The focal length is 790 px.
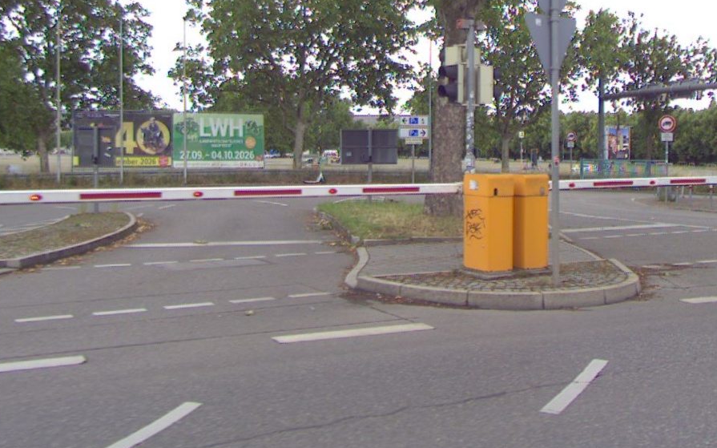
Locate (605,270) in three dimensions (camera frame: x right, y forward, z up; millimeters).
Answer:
(2884, 9274, -516)

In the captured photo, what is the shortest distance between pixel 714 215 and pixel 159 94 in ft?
110

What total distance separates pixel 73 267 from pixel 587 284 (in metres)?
6.54

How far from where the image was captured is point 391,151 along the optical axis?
908 inches

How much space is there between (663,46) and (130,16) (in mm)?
31029

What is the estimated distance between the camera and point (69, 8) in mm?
40621

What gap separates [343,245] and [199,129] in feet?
102

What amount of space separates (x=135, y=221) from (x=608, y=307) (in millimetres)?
11836

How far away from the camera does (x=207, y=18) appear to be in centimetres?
4136

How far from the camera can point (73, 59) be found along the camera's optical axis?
3964 cm

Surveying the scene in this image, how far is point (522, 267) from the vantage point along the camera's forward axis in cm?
920

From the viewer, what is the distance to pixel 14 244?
11.6 metres

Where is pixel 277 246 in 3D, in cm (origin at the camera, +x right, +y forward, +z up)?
(-131, 1281, -34)

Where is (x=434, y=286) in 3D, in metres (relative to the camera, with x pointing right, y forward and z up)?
(0.80, 8.45, -0.62)

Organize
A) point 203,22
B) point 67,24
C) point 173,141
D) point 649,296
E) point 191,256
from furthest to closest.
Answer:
point 203,22
point 173,141
point 67,24
point 191,256
point 649,296

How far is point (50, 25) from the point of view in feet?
125

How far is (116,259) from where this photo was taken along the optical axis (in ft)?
37.4

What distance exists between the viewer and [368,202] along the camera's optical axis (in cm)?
2000

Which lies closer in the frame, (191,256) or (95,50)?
(191,256)

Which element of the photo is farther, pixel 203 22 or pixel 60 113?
pixel 203 22

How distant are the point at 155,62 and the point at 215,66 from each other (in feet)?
15.4

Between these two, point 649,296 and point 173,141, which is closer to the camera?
point 649,296

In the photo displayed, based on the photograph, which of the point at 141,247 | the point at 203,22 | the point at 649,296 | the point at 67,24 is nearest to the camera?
the point at 649,296
